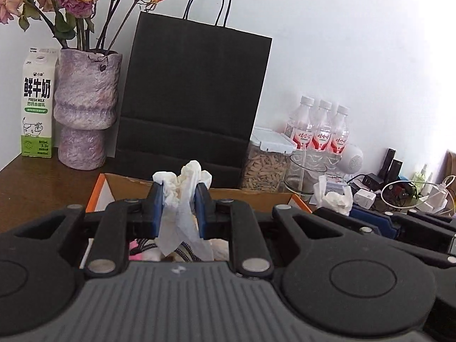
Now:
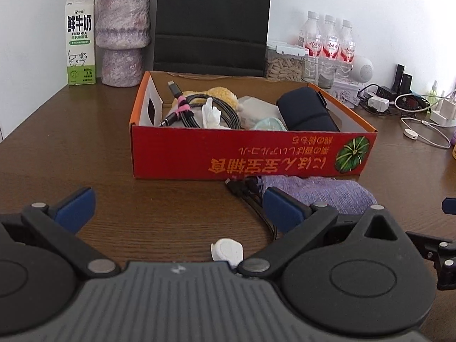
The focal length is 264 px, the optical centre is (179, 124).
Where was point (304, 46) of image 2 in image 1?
[291, 138]
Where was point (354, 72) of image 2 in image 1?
[342, 162]
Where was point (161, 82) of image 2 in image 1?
[118, 187]
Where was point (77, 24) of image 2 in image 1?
[34, 89]
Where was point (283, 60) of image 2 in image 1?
[266, 157]
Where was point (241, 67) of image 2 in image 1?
[216, 164]
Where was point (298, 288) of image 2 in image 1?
on the gripper
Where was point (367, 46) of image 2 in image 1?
[360, 132]
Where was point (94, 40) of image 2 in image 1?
[52, 110]
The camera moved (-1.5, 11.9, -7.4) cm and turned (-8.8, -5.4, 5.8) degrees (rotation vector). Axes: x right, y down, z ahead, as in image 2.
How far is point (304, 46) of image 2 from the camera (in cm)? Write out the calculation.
In image 1: (291, 138)
Lens distortion: too large to triangulate
Depth ≈ 61.6 cm
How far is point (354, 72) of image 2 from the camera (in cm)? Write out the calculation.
In image 1: (342, 162)
Lens distortion: too large to triangulate
Depth ≈ 63.9 cm
